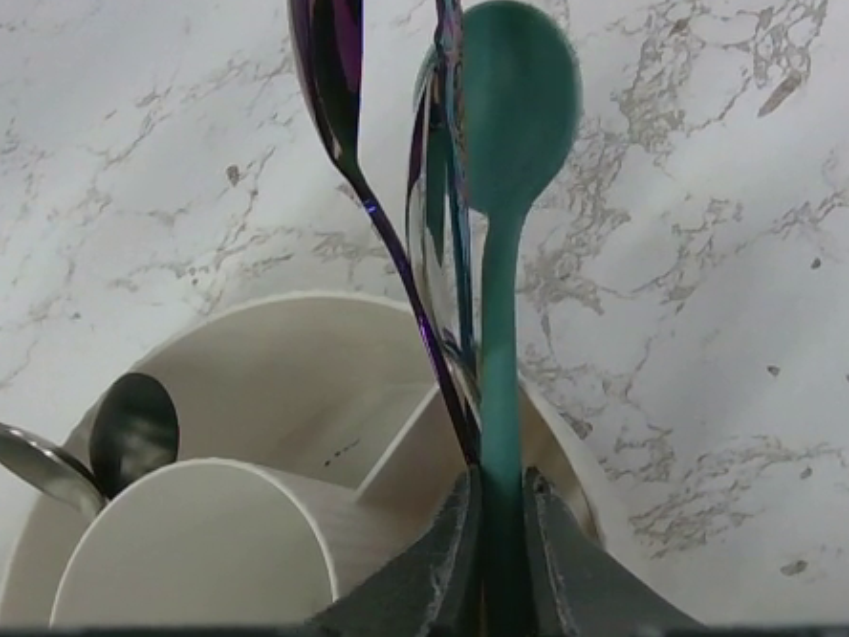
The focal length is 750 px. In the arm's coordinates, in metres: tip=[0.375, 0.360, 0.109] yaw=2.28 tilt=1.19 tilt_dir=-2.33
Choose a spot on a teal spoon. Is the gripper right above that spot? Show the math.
Teal spoon: at (521, 67)
Spot straight below the gripper: (504, 494)
Gap right in the image ≈ 0.009 m
Gap up in the image ≈ 0.087 m
Image right, in the arm's axes = (cos(yaw), sin(yaw)) = (cos(2.28), sin(2.28)) = (-0.651, 0.759)
Image up, in the arm's axes = (-sin(yaw), cos(yaw)) = (-0.759, -0.651)
Move = gap right × image right + gap up × image up = 0.009 × (-0.651, 0.759) + 0.087 × (-0.759, -0.651) = (-0.072, -0.050) m
Goal = tip + move = (0.375, 0.360) + (-0.072, -0.050) = (0.303, 0.310) m
Distance to move = √((-0.072)² + (-0.050)²) = 0.088 m
Lined up (within 0.02 m)? 0.088 ≥ 0.02, so no
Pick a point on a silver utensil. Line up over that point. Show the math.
Silver utensil: at (132, 440)
Spot straight below the gripper: (504, 494)
Gap right in the image ≈ -0.089 m
Gap up in the image ≈ 0.017 m
Image right, in the arm's axes = (cos(yaw), sin(yaw)) = (cos(2.28), sin(2.28)) = (-0.651, 0.759)
Image up, in the arm's axes = (-sin(yaw), cos(yaw)) = (-0.759, -0.651)
Move = gap right × image right + gap up × image up = -0.089 × (-0.651, 0.759) + 0.017 × (-0.759, -0.651) = (0.045, -0.079) m
Goal = tip + move = (0.375, 0.360) + (0.045, -0.079) = (0.420, 0.281) m
Distance to move = √(0.045² + (-0.079)²) = 0.091 m
Lined up before moving (within 0.02 m)? 0.091 ≥ 0.02, so no
